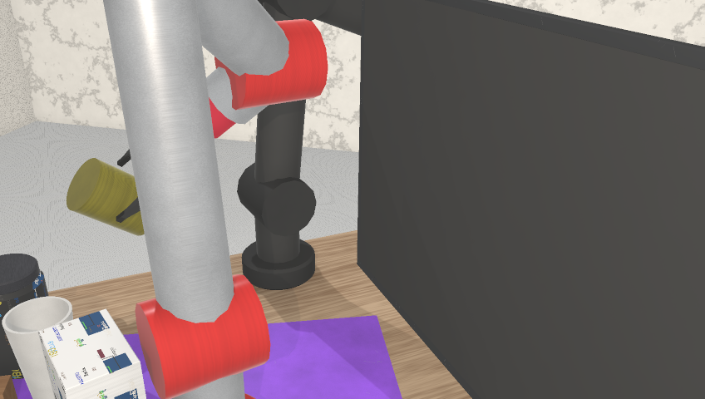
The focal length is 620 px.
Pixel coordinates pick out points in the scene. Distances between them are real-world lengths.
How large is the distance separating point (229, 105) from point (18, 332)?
1.050 ft

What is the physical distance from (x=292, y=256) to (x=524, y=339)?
0.510 meters

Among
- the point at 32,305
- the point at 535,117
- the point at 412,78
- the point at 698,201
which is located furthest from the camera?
the point at 32,305

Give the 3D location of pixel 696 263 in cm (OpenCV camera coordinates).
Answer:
(17.5, 3.3, 31.5)

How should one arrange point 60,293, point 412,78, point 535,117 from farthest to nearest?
point 60,293 > point 412,78 > point 535,117

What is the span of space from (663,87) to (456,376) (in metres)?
0.342

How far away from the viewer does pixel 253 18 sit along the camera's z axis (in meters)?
0.574

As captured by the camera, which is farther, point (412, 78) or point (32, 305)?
point (32, 305)

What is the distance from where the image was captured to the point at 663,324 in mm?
340

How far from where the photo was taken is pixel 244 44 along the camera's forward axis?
58.3cm

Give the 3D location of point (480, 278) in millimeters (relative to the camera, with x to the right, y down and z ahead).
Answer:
(105, 65, 502)

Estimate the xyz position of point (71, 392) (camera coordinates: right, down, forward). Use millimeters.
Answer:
(-224, 154, 492)

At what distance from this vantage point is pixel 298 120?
84.2 centimetres

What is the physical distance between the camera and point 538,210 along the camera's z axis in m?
0.422

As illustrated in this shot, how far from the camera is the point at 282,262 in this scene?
0.917m

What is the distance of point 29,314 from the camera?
2.246ft

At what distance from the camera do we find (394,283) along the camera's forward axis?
660mm

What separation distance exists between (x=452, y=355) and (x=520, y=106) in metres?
0.254

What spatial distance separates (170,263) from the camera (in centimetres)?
51.4

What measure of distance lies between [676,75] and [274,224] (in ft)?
2.063

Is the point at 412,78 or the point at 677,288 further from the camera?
the point at 412,78

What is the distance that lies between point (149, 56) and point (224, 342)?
0.812 feet

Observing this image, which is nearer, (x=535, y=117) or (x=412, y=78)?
(x=535, y=117)
